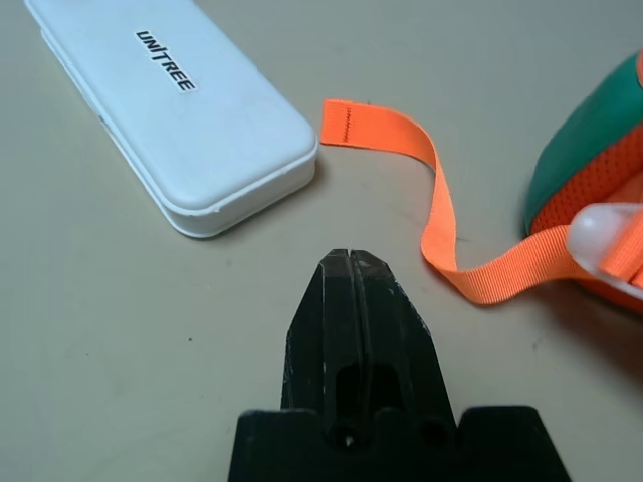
From the lens, the spot at x=228, y=49 is about 9.1 in away.
A string stretched from the spot at x=304, y=260 to the spot at x=515, y=415 would measure 5.6 in.
Depth-wise, the spot at x=377, y=175 exceeds the spot at x=304, y=260 by 1.3 in.
The depth of the spot at x=248, y=26 is 11.5 in.
The additional distance from the camera to the spot at x=542, y=100, beyond the spot at x=377, y=161, is 1.8 in.
